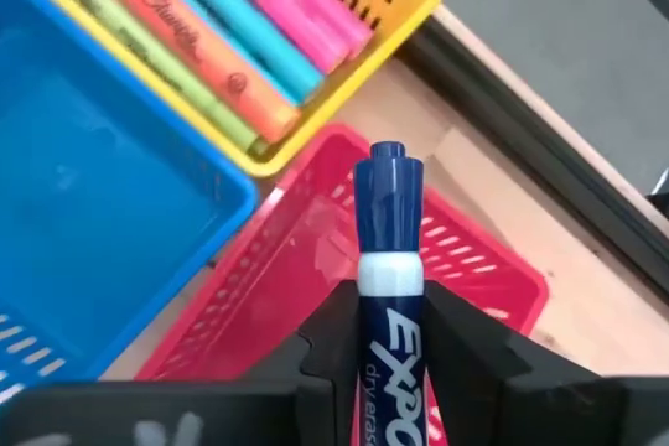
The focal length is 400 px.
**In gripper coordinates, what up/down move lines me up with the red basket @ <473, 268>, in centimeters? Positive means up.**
-3

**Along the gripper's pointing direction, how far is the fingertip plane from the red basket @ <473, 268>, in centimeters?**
7

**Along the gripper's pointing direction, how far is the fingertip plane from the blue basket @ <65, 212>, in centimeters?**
7

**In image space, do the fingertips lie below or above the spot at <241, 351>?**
Above

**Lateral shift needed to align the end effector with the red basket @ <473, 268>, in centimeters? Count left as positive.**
-5

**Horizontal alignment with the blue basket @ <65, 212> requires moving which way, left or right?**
left

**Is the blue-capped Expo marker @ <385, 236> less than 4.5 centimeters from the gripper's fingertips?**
Yes

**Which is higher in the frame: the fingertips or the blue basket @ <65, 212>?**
The blue basket @ <65, 212>

